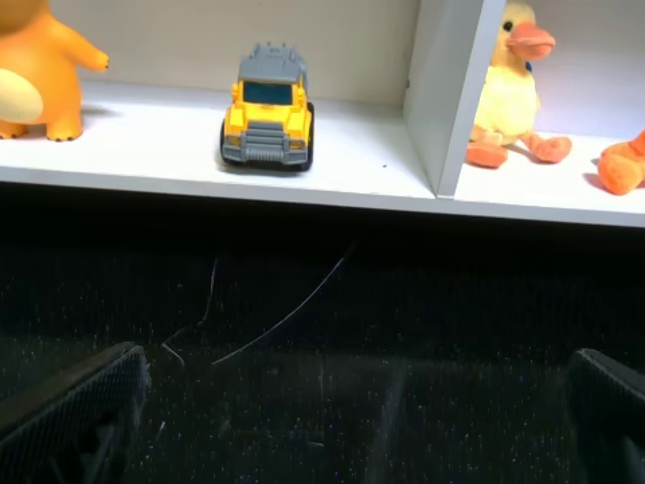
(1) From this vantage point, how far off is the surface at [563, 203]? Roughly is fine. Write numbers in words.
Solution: thirty-two centimetres
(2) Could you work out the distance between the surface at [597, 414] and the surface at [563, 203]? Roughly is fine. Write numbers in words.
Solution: twenty-seven centimetres
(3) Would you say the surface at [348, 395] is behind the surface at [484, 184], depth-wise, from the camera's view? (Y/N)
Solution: N
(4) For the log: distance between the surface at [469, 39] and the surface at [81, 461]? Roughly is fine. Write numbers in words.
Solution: twenty-seven centimetres
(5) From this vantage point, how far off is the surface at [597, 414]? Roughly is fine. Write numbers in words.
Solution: eight centimetres
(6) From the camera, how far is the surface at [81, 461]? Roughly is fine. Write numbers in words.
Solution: eight centimetres
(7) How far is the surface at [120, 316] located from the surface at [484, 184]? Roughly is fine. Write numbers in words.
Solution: twenty-nine centimetres
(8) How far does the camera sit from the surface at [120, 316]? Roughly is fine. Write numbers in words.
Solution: thirty-one centimetres
